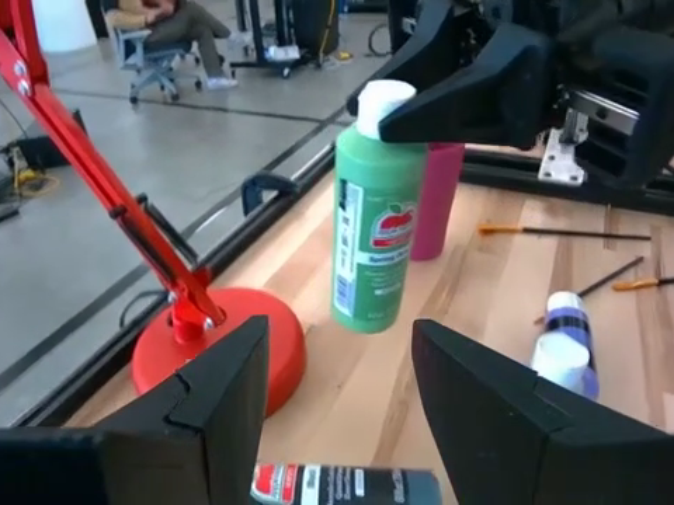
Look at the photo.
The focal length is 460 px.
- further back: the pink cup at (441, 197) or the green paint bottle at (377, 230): The pink cup
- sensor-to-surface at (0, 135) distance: 297.2 centimeters
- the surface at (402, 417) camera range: 34.5 centimeters
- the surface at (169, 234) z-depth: 33.8 centimeters
